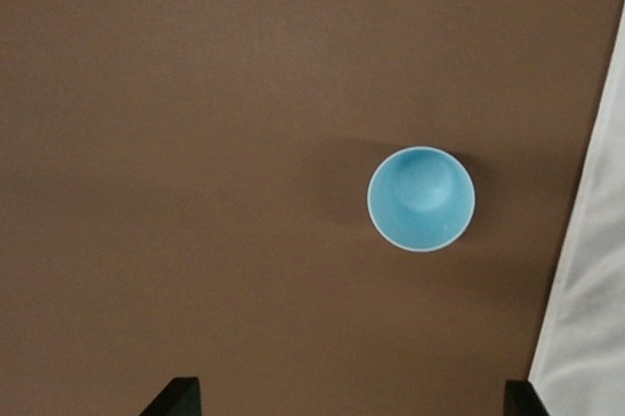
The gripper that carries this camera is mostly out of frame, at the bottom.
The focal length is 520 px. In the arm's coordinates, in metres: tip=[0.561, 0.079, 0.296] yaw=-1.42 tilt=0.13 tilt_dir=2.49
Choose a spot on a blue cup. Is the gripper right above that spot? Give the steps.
Blue cup: at (419, 200)
Going straight down, the gripper lands at: (398, 242)
Offset right in the image ≈ 0.015 m
Offset up in the image ≈ 0.024 m
Image right, in the arm's axes = (cos(yaw), sin(yaw)) = (cos(-1.42), sin(-1.42)) = (0.150, -0.989)
Image up, in the arm's axes = (-sin(yaw), cos(yaw)) = (0.989, 0.150)
Move = offset right × image right + offset up × image up = 0.015 × (0.150, -0.989) + 0.024 × (0.989, 0.150) = (0.026, -0.011) m
Goal = tip + move = (0.561, 0.079) + (0.026, -0.011) = (0.587, 0.068) m
Length of the move = √(0.026² + (-0.011)²) = 0.028 m
Lined up (within 0.02 m)? 0.028 ≥ 0.02, so no
